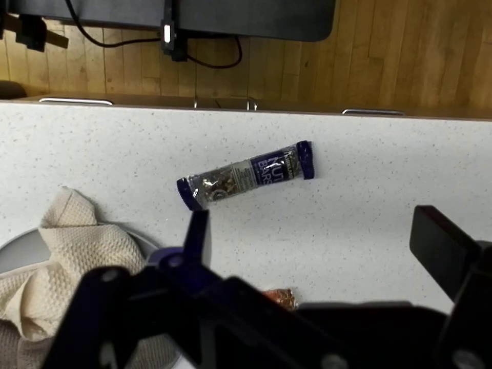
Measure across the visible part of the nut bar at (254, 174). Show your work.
Physical size ≈ 15.0 cm
Edges: (190, 194), (313, 157)
Apparent size = sqrt((313 - 190)^2 + (194 - 157)^2) = 128 px
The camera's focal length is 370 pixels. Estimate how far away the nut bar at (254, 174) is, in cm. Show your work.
Depth = focal length * physical size / apparent size = 370 * 15.0 / 128 = 43.4 cm
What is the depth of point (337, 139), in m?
0.452
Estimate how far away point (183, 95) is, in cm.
127.8
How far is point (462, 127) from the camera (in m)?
0.465
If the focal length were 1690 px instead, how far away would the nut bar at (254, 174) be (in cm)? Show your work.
Depth = focal length * physical size / apparent size = 1690 * 15.0 / 128 = 198.0 cm
